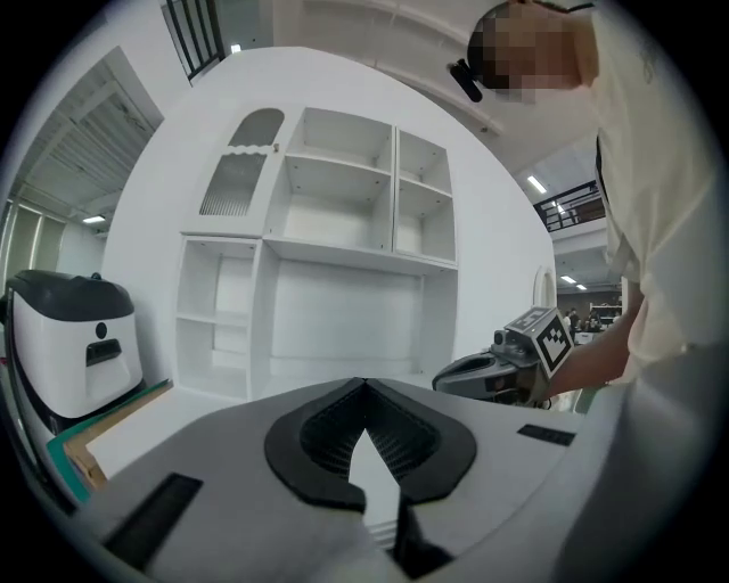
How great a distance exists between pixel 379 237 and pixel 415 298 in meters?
0.373

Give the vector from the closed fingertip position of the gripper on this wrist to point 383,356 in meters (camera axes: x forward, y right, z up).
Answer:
(0.681, 0.080, -0.260)

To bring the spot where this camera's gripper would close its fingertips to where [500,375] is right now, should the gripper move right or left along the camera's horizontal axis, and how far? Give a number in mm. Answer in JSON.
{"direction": "right", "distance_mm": 152}

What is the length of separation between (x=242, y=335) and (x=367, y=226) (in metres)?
0.762

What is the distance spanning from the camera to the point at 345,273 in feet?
2.512

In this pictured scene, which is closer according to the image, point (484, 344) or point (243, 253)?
point (243, 253)

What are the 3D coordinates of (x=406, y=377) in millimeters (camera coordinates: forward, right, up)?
(744, 192, -402)

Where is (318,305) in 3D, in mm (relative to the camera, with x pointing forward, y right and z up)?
(729, -203, -61)

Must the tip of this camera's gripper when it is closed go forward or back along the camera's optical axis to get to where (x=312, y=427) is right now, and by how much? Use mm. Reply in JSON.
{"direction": "back", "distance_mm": 55}

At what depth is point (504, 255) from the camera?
1.062 meters

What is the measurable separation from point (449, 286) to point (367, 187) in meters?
0.544

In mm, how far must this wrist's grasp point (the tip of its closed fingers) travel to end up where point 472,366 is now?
195

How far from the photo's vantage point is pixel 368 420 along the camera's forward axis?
9.3 centimetres

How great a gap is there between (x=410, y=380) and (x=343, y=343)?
1.147 ft

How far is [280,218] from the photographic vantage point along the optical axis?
607mm

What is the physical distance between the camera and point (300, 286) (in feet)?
2.342

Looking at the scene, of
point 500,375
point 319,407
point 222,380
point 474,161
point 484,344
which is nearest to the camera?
point 319,407

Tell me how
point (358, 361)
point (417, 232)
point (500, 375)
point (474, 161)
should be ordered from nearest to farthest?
point (500, 375), point (358, 361), point (417, 232), point (474, 161)

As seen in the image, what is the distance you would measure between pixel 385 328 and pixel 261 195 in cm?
72.7

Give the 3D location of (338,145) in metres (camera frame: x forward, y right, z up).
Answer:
(0.733, -0.137, 0.771)

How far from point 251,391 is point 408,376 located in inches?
25.77

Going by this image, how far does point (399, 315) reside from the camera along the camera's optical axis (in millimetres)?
820

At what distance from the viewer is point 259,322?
505 millimetres

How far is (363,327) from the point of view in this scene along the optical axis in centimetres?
77.4

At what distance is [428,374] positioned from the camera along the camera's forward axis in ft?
2.393

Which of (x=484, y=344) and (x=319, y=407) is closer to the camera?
(x=319, y=407)
